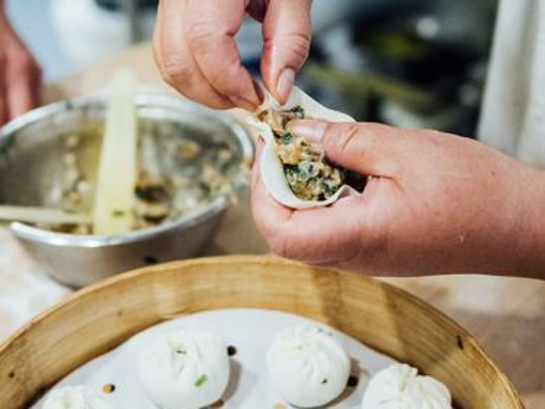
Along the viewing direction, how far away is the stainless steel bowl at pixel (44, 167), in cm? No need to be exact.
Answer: 80
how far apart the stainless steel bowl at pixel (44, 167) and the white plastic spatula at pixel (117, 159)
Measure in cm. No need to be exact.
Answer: 6
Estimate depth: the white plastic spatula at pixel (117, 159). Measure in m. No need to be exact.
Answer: 0.77
